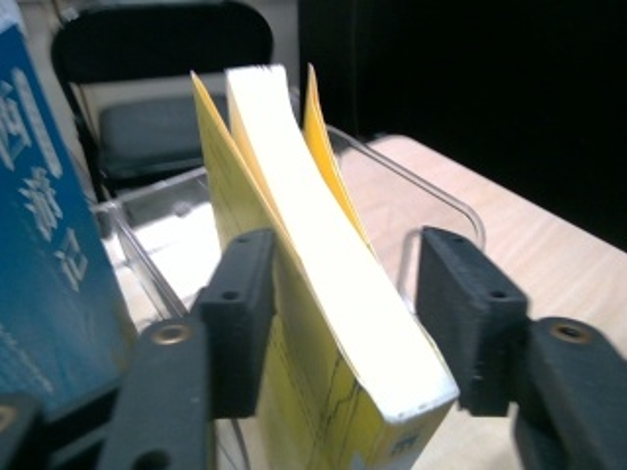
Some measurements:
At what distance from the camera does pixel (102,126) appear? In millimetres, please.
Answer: 1115 millimetres
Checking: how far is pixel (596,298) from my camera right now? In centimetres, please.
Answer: 39.6 centimetres
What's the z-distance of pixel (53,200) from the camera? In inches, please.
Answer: 7.1 inches
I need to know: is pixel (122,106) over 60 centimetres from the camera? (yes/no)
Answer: yes
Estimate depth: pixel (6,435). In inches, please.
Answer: 2.0 inches
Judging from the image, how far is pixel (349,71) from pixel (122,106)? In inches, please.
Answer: 30.0 inches
